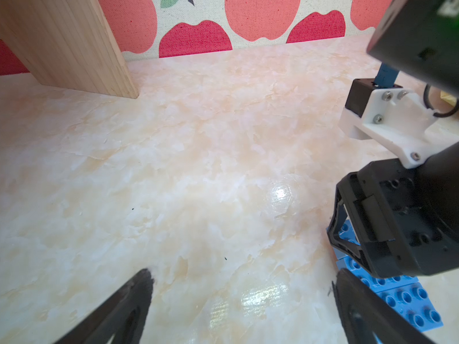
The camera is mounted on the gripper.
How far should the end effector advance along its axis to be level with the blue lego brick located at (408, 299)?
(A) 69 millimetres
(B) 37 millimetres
B
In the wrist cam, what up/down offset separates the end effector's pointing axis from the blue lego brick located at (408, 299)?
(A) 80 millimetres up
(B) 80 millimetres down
B
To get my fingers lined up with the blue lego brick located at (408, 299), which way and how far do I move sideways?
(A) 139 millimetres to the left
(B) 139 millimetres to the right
B
